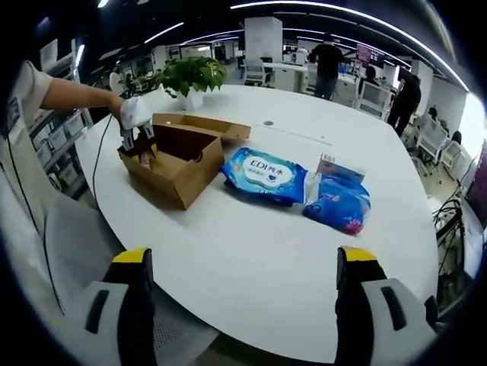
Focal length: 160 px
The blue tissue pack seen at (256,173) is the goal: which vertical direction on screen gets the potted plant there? Down.
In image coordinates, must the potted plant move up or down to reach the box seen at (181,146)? Down.
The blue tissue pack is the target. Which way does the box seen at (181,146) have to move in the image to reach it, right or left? Right.
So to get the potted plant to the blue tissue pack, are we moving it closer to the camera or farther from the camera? Closer.
